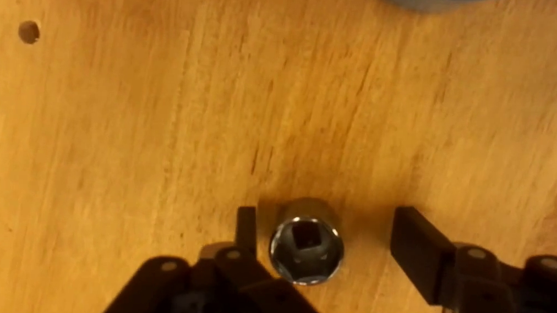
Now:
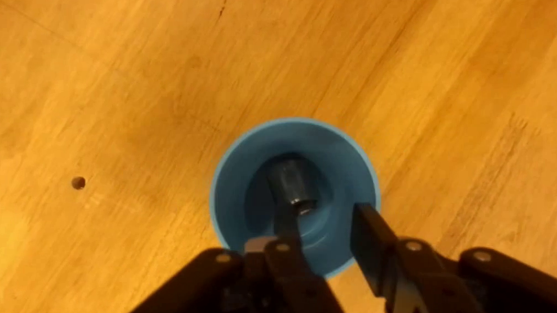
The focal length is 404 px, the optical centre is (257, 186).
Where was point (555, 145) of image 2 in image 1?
out of view
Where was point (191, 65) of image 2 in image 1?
out of view
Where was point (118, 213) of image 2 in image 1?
[103, 61]
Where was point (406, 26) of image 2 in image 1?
out of view
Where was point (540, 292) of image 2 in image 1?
on the gripper
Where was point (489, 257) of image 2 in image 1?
on the gripper
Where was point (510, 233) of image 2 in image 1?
out of view
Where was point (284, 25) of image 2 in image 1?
out of view
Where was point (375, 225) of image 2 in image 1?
on the gripper
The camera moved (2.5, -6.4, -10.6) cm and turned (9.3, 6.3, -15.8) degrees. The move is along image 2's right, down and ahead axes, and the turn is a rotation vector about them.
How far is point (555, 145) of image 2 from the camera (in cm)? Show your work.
In image 1: out of view, so can't triangulate
Estimated depth ≈ 26.4 cm
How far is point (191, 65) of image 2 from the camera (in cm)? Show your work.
In image 1: out of view, so can't triangulate
Estimated depth ≈ 27.7 cm
